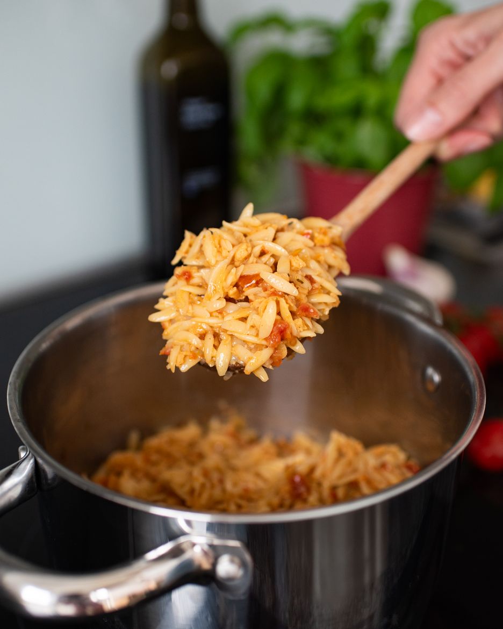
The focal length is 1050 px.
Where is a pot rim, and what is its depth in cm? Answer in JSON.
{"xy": [225, 517], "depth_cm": 38.6}
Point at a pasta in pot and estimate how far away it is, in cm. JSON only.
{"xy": [250, 470], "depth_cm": 55.9}
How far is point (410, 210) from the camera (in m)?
0.724
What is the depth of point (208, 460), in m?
0.560
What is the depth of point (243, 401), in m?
0.600
